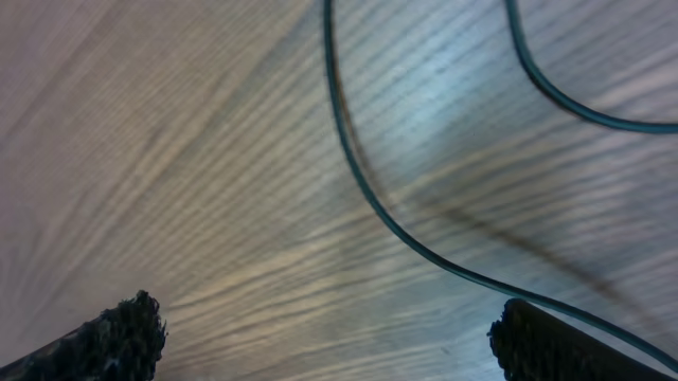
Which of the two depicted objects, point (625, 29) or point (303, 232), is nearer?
point (625, 29)

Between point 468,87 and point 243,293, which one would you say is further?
point 243,293

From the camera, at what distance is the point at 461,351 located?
0.652ft

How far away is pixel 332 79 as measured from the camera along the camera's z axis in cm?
19.8

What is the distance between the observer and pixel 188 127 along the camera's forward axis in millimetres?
240

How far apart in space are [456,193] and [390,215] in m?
0.039

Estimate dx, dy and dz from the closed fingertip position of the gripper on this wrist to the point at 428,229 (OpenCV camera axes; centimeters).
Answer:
(5.2, -1.2, 9.9)

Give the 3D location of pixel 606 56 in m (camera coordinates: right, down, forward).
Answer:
(0.122, -0.060, 0.153)

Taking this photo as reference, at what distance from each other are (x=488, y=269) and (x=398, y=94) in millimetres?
107

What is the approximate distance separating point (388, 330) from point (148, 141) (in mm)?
216

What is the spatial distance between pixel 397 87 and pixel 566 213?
0.106 m

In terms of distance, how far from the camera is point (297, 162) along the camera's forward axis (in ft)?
0.706

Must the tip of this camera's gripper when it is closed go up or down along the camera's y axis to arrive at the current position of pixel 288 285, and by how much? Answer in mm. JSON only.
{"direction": "down", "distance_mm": 30}

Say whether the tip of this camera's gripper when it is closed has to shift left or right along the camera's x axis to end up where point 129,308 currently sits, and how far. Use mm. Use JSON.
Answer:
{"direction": "left", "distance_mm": 48}

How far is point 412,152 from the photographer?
0.622 ft

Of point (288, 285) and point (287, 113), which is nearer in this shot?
point (287, 113)

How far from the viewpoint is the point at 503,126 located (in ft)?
0.564

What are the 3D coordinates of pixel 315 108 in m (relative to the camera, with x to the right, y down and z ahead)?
(-0.012, -0.048, 0.205)

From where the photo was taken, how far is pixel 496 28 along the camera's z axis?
0.544 feet

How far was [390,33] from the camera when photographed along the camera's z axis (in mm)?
183

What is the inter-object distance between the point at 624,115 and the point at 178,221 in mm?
276

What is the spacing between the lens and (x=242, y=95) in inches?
8.69

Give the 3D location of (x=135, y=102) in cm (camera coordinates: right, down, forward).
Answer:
(-14.9, -6.5, 25.3)

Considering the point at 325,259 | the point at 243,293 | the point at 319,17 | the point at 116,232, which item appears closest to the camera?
the point at 319,17

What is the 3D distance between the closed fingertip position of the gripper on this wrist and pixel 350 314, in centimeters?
13.4

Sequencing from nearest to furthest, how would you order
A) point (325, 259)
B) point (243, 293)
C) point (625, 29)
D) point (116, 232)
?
point (625, 29) → point (325, 259) → point (243, 293) → point (116, 232)

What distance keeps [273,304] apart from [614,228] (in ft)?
0.664
